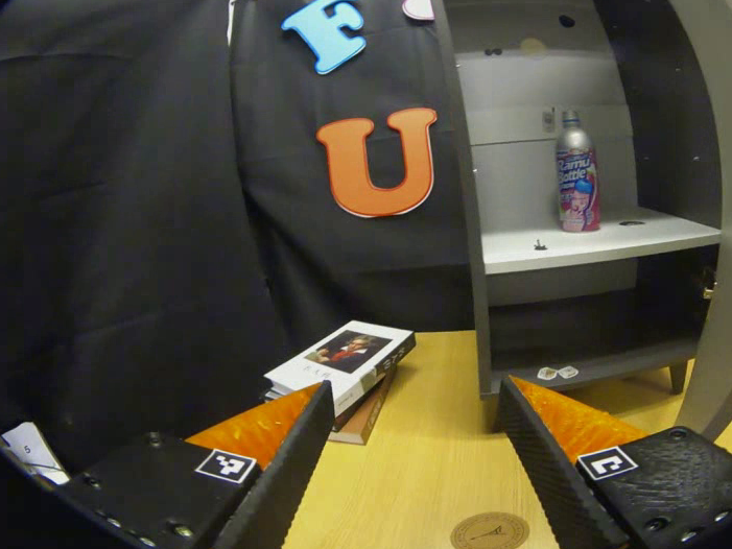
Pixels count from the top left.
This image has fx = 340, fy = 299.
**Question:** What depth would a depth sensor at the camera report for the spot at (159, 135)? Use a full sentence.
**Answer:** Seen from the camera, the spot at (159, 135) lies at a depth of 24.6 inches.

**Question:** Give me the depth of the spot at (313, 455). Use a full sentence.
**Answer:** The distance from the camera to the spot at (313, 455) is 4.6 inches.

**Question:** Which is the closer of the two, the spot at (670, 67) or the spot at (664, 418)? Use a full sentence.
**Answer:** In the depth comparison of the spot at (670, 67) and the spot at (664, 418), the closer one is the spot at (670, 67).

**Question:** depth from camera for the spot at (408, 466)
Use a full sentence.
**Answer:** Relative to the camera, the spot at (408, 466) sits at a depth of 17.3 inches.

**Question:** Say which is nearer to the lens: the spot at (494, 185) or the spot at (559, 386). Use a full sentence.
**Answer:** Checking the spot at (494, 185) against the spot at (559, 386), the one with less depth is the spot at (559, 386).

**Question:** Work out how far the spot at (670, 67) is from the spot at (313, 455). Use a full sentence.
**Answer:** A straight line from the spot at (670, 67) to the spot at (313, 455) would be 24.5 inches long.

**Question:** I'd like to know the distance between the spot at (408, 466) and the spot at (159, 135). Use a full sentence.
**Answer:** The 3D distance between the spot at (408, 466) and the spot at (159, 135) comes to 35.9 inches.

